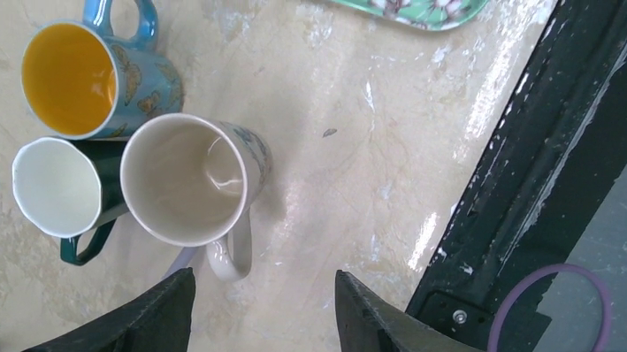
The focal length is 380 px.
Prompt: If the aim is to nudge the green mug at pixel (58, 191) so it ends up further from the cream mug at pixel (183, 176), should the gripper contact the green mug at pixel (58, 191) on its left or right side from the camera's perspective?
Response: Right

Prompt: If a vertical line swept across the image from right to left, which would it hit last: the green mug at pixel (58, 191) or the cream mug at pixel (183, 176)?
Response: The green mug

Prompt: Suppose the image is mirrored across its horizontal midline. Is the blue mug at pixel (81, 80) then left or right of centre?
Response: Left

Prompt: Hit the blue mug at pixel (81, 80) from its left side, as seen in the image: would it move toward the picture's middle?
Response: Yes

